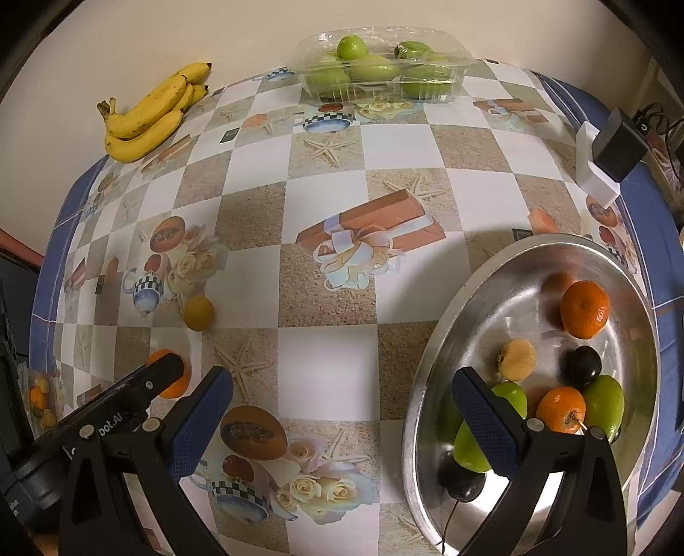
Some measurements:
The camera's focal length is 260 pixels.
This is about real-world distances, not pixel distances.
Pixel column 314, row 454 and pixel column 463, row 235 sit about 18 centimeters from each other.
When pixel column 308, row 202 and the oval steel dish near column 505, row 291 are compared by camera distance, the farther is pixel column 308, row 202.
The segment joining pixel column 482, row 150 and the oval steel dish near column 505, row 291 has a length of 14 centimeters.
